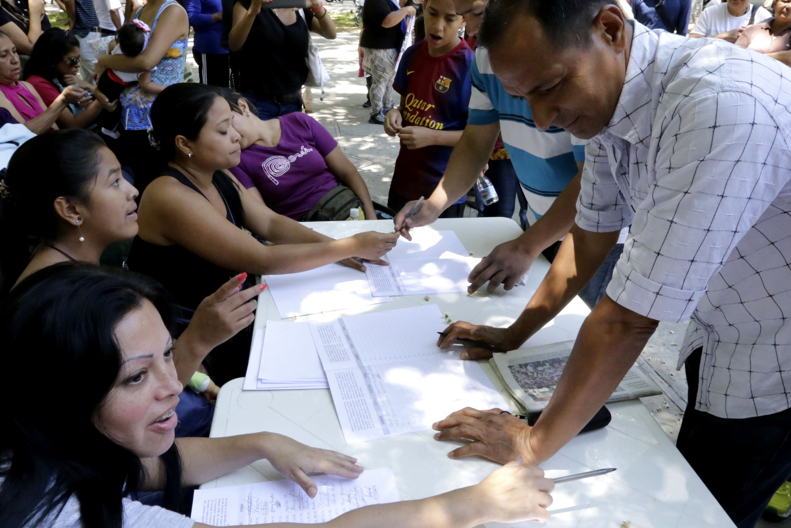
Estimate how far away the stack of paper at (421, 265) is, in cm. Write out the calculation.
Opposite edges: (365, 266), (479, 259)
Actual span: about 37.6 cm
Span in the image = sqrt((479 - 365)^2 + (266 - 259)^2) = 114 px
Focal length: about 610 px
Depth = focal length * actual span / span in the image = 610 * 37.6 / 114 = 201.2 cm
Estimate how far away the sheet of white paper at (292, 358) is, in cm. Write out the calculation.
Opposite edges: (258, 373), (325, 373)
Actual span: about 16.7 cm
Span in the image = 325 - 258 = 67 px
Depth = focal length * actual span / span in the image = 610 * 16.7 / 67 = 152.0 cm
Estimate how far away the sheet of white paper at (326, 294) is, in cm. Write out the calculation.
Opposite edges: (278, 312), (389, 297)
Actual span: about 34.3 cm
Span in the image = sqrt((389 - 278)^2 + (312 - 297)^2) = 112 px
Depth = focal length * actual span / span in the image = 610 * 34.3 / 112 = 186.8 cm
